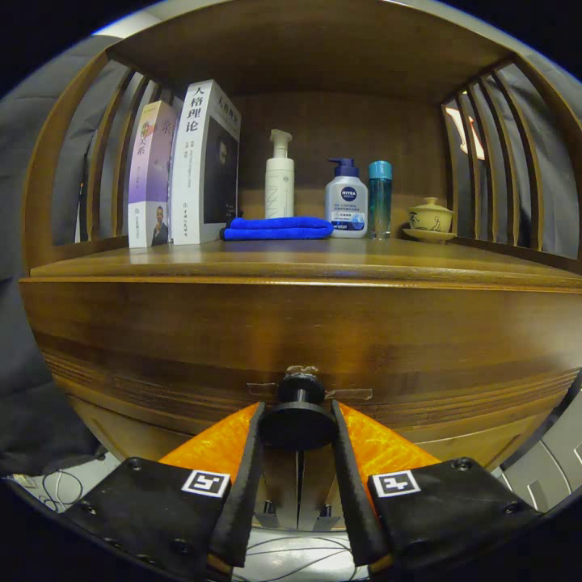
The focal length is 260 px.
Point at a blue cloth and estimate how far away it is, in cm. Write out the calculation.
Pixel: (295, 227)
Edges: (223, 229), (332, 227)
Apparent size = sqrt((332 - 223)^2 + (229 - 227)^2) = 109 px
Real size ≈ 13.5 cm
Distance from the camera = focal length * real size / apparent size = 260 * 13.5 / 109 = 32.2 cm
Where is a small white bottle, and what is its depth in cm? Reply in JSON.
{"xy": [346, 188], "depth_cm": 33.8}
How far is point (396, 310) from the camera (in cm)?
14.0
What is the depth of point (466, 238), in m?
0.384
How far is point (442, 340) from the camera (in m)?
0.144
